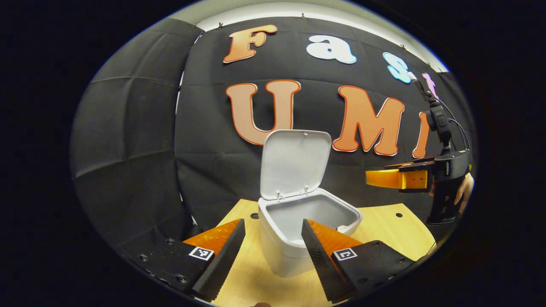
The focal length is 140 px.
**Question:** Depth of the spot at (315,211) from the viewer? No need to be exact.
**Answer:** 0.47 meters

**Question:** Tell me the distance from the viewpoint to the white bin at (294,251). No need to be exact.
**Answer:** 0.20 meters

**Question:** Which one is closer up, the spot at (188,155) or the spot at (239,93)?
**Answer:** the spot at (239,93)

**Question:** What's the distance from my viewpoint to the spot at (205,157)? No need to be exact.
**Answer:** 0.67 meters

**Question:** In this picture, how far from the camera is the spot at (309,95)? No need to be exact.
**Answer:** 0.50 meters

**Question:** How far is it from the white bin at (294,251) over to the spot at (239,93)? No need to be exact.
**Answer:** 0.67 meters

**Question:** Order the spot at (316,238) and the spot at (298,65) by distance to the camera: which is closest?
**Answer:** the spot at (316,238)

